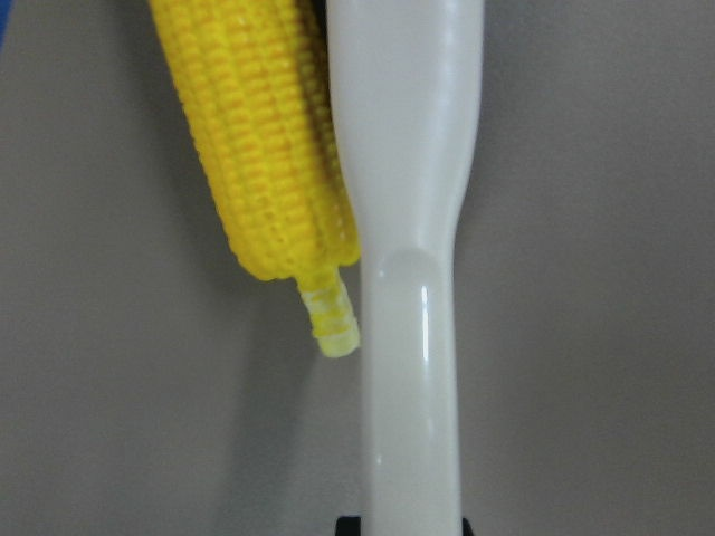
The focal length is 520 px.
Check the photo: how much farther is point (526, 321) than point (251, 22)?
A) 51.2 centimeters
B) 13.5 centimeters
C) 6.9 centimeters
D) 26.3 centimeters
C
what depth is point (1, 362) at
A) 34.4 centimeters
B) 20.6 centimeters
B
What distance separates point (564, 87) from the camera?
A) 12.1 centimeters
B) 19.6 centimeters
B
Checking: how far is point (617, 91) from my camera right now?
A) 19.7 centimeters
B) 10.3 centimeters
A
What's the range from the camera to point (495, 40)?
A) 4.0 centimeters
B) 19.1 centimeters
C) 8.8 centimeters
B
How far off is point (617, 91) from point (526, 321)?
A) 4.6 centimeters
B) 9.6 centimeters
B
